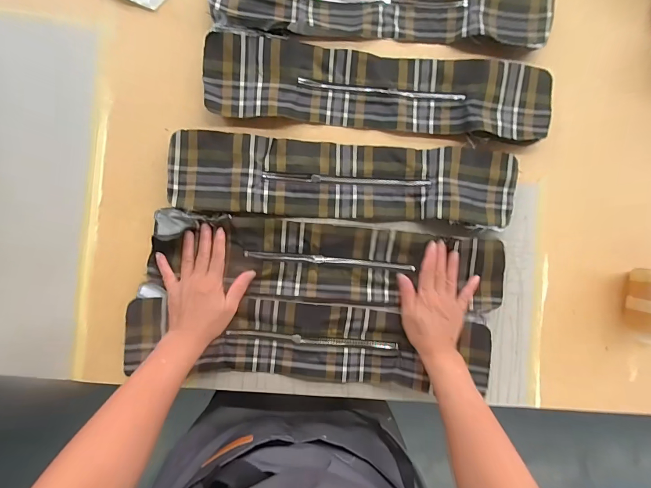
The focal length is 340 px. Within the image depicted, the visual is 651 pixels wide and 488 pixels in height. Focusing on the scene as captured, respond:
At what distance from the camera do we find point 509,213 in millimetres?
527

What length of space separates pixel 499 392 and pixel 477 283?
18.3cm

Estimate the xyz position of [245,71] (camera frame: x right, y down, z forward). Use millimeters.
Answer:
(-120, -258, 504)

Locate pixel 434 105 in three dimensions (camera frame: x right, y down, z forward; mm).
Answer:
(172, -219, 530)

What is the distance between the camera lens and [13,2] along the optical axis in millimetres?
474

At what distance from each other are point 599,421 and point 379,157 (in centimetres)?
170.0

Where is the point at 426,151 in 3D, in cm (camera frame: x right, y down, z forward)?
(16.0, -14.6, 53.1)

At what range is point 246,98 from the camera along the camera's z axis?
50.6 centimetres

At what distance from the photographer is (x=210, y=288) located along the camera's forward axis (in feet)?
1.582

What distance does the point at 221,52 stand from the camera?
0.494 meters

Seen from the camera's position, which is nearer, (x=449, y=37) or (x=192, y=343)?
(x=192, y=343)

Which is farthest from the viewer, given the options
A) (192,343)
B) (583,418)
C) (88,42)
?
(583,418)

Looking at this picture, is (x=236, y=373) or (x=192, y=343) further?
(x=236, y=373)

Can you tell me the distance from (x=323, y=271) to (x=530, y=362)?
370 mm

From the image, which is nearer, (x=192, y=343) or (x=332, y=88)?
(x=192, y=343)

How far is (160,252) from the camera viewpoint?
0.498 metres

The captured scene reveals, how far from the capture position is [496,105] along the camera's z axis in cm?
52.3

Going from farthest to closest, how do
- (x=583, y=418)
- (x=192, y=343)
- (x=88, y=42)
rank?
1. (x=583, y=418)
2. (x=88, y=42)
3. (x=192, y=343)

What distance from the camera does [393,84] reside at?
20.88 inches

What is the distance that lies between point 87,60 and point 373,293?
546 millimetres

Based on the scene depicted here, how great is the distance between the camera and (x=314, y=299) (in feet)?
1.689

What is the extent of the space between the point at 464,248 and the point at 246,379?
39.4 cm

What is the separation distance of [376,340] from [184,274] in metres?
0.306
